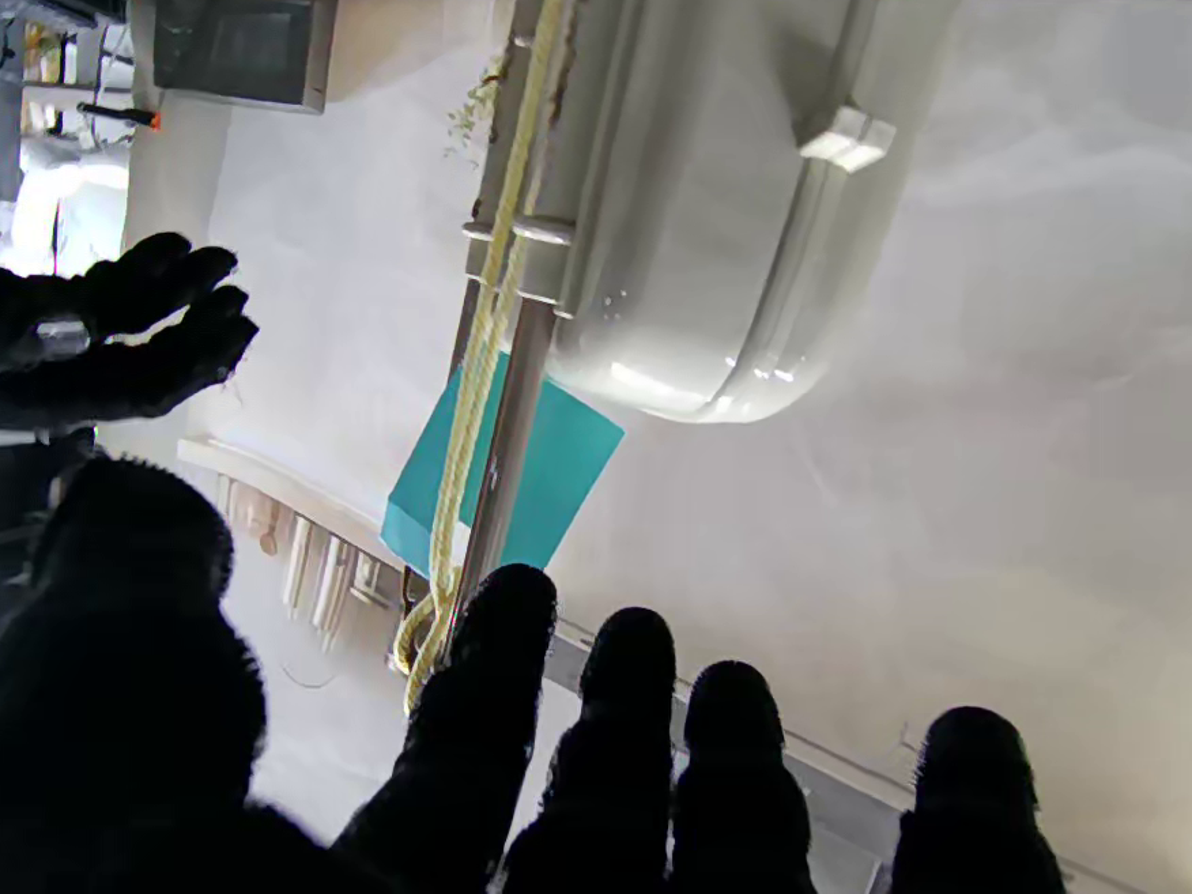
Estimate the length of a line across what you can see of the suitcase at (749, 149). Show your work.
True size ≈ 10.4 cm
Edge pixels: (546, 106), (903, 183)
Apparent size = √((903 − 546)² + (183 − 106)²) = 365 px
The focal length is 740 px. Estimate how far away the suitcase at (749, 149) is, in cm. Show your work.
Depth = focal length × true size ÷ apparent size = 740 × 10.4 ÷ 365 = 21.1 cm
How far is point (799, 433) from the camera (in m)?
0.54
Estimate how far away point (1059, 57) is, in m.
0.46
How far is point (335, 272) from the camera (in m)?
0.85
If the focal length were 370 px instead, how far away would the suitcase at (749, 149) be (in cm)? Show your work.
Depth = focal length × true size ÷ apparent size = 370 × 10.4 ÷ 365 = 10.5 cm
